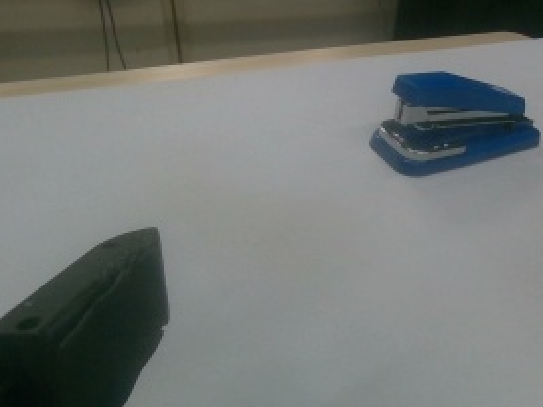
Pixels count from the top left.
The physical width of the blue stapler comes out to 6.6 centimetres.
Measured from the camera, the blue stapler is 30.6 centimetres away.
